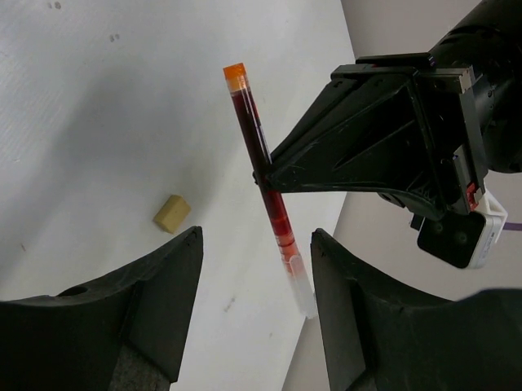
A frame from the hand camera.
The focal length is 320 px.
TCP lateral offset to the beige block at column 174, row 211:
left: 0.084m
